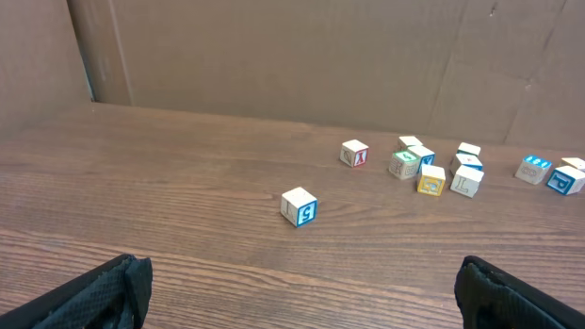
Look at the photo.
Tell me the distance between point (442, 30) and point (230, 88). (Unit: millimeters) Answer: 403 millimeters
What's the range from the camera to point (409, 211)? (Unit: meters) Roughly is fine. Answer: 0.39 meters
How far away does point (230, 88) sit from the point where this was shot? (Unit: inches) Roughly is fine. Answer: 25 inches
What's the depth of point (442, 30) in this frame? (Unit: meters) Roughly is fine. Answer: 0.51 meters
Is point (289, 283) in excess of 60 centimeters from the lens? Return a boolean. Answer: False
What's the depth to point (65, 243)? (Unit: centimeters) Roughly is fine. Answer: 32 centimeters
